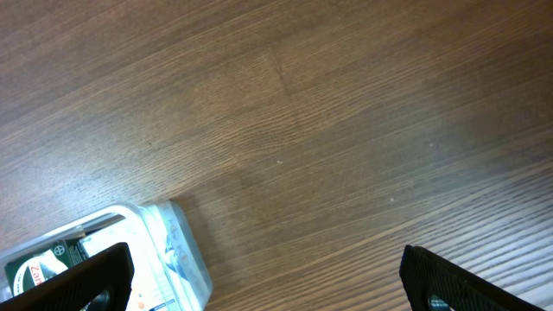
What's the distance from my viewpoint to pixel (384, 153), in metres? That's 0.287 m.
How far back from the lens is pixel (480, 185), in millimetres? 280 mm, roughly.
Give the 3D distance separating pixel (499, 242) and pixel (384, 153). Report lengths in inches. About 5.7 in apart.
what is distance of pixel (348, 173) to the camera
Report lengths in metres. Estimated at 0.289 m.
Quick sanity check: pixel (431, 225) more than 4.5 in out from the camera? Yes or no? Yes.
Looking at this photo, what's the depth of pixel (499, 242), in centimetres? Pixel (499, 242) sits about 27.8 cm away.
